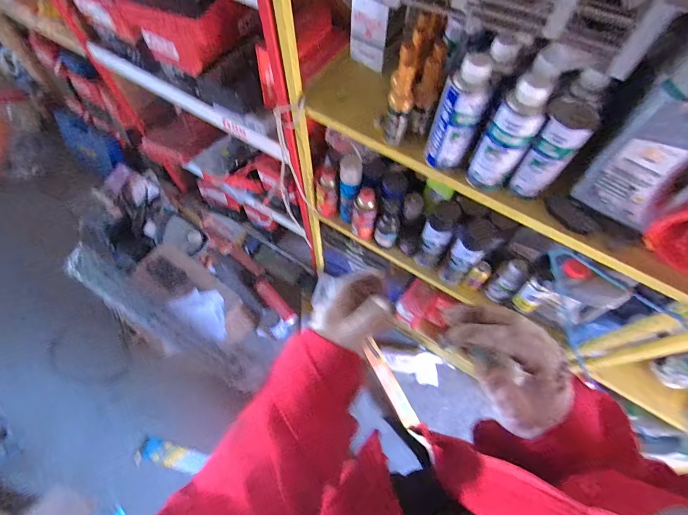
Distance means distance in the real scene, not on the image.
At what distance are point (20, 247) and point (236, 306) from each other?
124.2 cm

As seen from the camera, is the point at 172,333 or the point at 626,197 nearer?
the point at 626,197

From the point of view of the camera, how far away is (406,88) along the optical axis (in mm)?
563

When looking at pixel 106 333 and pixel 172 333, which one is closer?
pixel 172 333

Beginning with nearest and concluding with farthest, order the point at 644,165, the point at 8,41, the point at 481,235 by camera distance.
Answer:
the point at 644,165 < the point at 481,235 < the point at 8,41

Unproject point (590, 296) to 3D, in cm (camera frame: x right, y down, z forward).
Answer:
(50.8, 8.0, 74.1)

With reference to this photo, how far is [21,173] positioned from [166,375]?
1.35 metres

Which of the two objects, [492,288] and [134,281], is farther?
[134,281]

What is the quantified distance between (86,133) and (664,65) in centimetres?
195.7

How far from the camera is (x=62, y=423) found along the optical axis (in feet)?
4.26

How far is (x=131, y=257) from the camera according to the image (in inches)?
56.64

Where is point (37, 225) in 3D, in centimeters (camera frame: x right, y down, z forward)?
(-155.9, -16.5, 182.7)

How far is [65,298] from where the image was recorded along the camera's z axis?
169.6 cm

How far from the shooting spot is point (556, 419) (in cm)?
29.8

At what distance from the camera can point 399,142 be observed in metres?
0.65

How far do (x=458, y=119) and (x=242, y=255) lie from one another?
3.893 ft

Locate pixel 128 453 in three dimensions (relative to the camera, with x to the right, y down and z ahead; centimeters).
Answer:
(-74.8, 68.1, 124.7)

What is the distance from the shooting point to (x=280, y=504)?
30.1cm

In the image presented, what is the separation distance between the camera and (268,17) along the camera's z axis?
0.57m

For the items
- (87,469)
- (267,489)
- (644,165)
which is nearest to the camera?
(267,489)

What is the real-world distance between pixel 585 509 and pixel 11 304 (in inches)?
85.63

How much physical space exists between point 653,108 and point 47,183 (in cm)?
241.4

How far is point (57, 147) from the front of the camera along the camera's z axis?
182.6cm
